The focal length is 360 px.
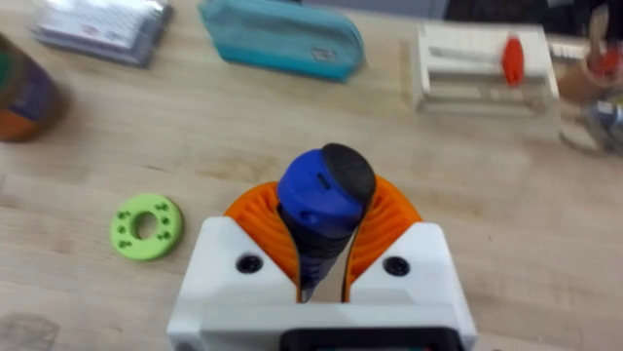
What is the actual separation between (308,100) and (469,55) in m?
0.247

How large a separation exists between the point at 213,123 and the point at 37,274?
30.7 cm

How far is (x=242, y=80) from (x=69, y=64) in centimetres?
28.7

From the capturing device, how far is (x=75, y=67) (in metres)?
0.579

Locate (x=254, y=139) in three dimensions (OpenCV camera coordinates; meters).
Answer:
(-0.092, -0.046, 0.535)

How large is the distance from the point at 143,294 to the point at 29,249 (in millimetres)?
174

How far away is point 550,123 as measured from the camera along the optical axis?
1.785ft

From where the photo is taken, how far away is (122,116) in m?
0.548

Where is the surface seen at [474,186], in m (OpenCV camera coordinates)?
(0.227, 0.023, 0.510)

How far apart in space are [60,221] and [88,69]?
25.1cm

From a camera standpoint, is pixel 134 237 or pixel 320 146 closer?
pixel 134 237

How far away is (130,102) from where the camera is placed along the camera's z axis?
1.828ft

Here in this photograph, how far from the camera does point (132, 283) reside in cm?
46.5

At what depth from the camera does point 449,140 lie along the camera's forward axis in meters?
0.535

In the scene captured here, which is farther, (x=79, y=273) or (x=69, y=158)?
(x=69, y=158)

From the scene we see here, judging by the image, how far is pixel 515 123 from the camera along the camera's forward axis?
1.784 feet

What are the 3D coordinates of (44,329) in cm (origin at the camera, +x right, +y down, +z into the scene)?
(-34.1, 19.9, 44.6)

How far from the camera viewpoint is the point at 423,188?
0.509 meters

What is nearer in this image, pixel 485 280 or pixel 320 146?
pixel 485 280

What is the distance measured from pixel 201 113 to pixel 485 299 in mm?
479

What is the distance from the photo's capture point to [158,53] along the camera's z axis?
59.0 cm
